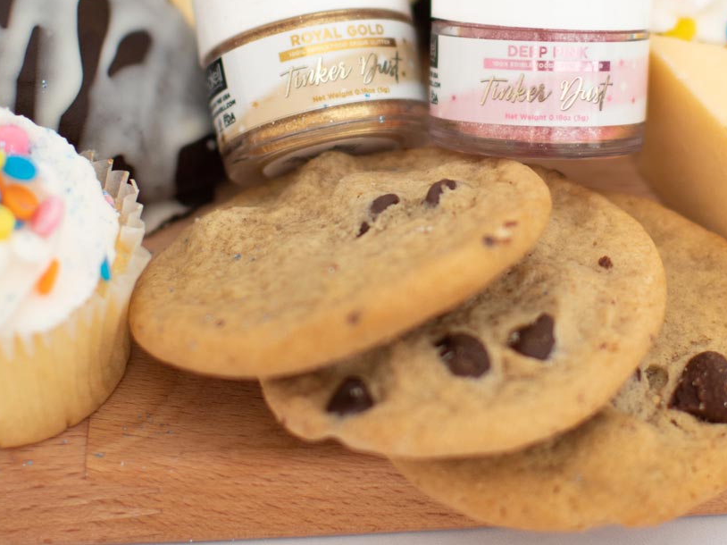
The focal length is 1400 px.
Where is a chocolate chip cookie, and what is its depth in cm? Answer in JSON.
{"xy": [334, 259], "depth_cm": 18.5}
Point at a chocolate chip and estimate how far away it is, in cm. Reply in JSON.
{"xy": [708, 389], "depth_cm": 18.8}
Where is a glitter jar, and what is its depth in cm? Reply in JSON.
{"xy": [309, 57], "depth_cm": 21.1}
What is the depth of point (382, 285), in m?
0.175
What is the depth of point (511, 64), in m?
0.206
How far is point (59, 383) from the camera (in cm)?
19.0
